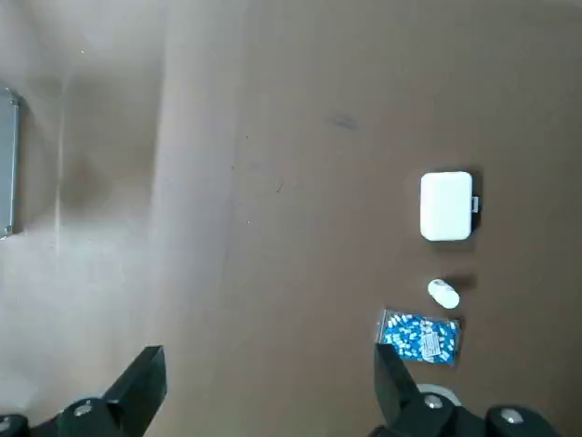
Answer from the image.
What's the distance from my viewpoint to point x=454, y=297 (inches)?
The z-distance from the camera to point x=454, y=297 is 22.0 inches.
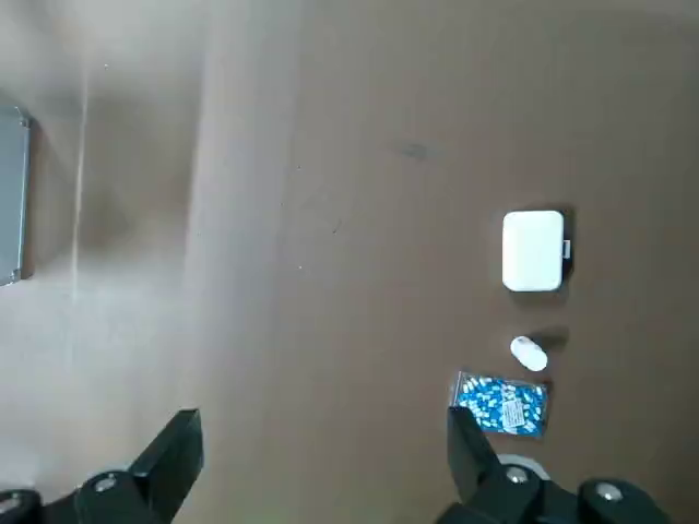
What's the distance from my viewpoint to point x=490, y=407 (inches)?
The z-distance from the camera to point x=490, y=407 is 24.3 inches.
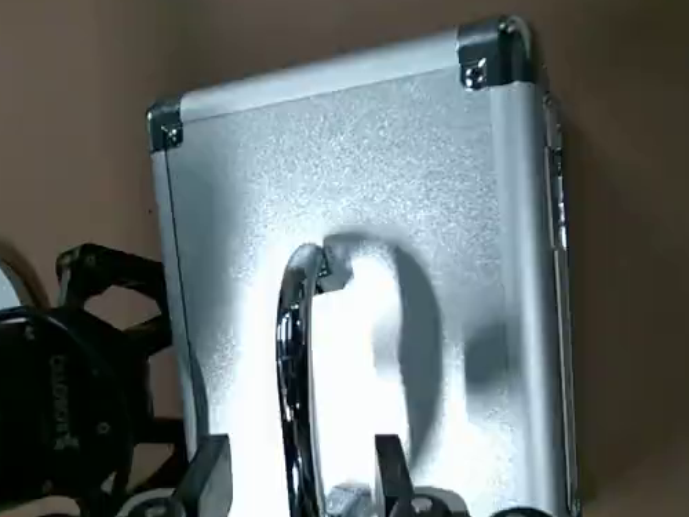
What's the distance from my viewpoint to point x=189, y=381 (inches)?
The z-distance from the camera to point x=189, y=381 is 8.6 inches.
